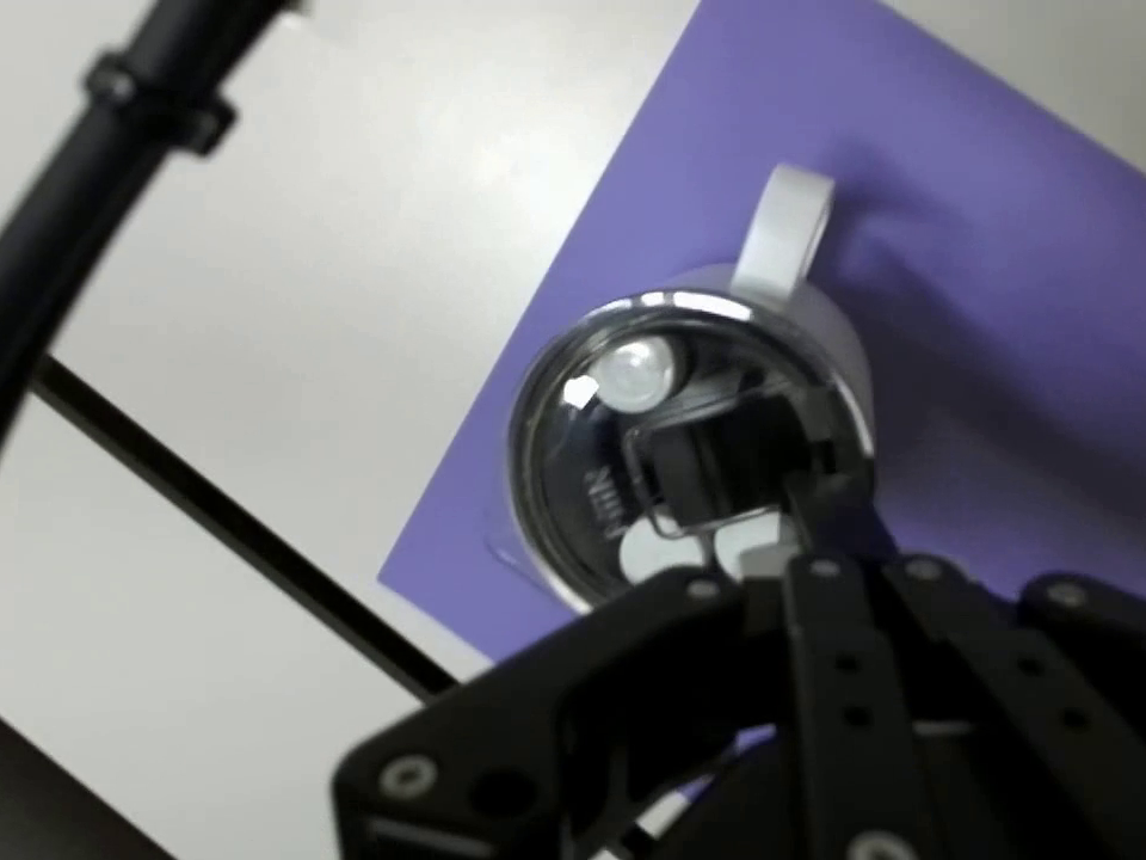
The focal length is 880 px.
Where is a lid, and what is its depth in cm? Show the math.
Location: (688, 401)
Endpoints: (515, 510), (820, 349)
Span in pixels = √((820 − 515)² + (510 − 349)²) = 345 px
Actual span ≈ 8.1 cm
Depth = focal length × actual span ÷ span in pixels = 880 × 8.1 ÷ 345 = 20.7 cm
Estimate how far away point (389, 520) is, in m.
0.331
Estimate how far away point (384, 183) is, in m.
0.297
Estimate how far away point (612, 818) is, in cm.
10.7
